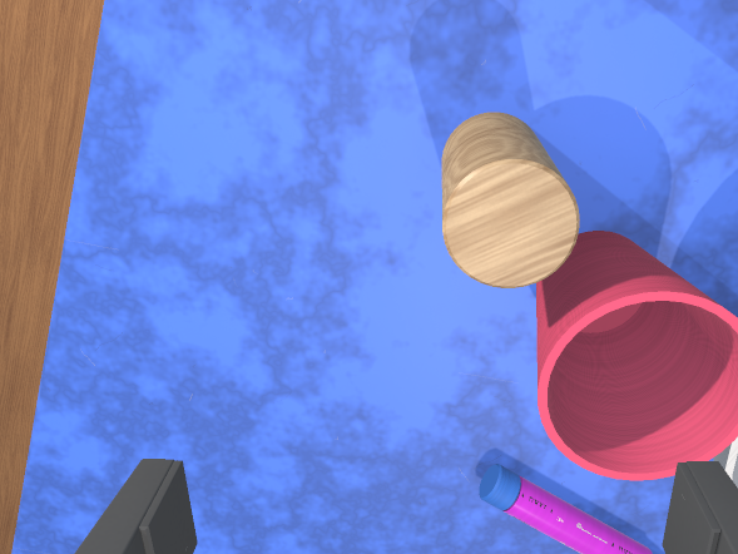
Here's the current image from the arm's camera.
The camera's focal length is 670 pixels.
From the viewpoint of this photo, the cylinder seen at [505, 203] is 18.6 cm away.
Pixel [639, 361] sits 25.5 cm from the camera.
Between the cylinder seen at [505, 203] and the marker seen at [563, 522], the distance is 18.8 cm.
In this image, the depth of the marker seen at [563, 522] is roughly 30.6 cm.
